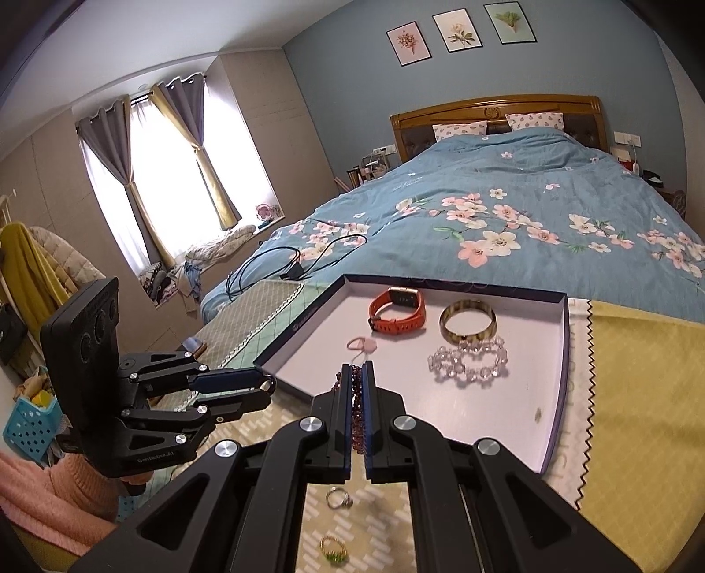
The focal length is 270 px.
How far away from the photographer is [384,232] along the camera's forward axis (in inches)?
26.82

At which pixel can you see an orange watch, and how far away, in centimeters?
(397, 311), 33.3 centimeters

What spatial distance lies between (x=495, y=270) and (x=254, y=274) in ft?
2.57

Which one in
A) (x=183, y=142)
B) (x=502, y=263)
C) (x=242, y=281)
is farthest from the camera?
(x=183, y=142)

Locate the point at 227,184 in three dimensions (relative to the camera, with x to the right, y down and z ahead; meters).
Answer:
(-1.222, -1.163, 2.228)

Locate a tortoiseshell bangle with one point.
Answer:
(468,326)

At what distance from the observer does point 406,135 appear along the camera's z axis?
1.99m

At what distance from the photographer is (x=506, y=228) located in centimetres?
53.9

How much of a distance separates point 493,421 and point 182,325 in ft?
7.29

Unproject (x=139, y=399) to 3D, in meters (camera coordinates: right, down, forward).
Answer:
(-0.165, 0.072, 0.151)

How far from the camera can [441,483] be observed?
0.175ft

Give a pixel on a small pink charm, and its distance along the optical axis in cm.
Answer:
(362, 344), 30.0 cm

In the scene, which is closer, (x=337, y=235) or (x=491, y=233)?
(x=491, y=233)

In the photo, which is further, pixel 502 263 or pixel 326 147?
pixel 326 147

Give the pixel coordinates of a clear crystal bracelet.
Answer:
[468,362]

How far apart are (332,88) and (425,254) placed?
2617mm

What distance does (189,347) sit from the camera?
1.392 ft

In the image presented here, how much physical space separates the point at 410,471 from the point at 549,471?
6.06 inches

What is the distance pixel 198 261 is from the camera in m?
1.98

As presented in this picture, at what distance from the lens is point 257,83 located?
73.72 inches

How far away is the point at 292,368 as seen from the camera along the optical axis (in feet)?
1.03
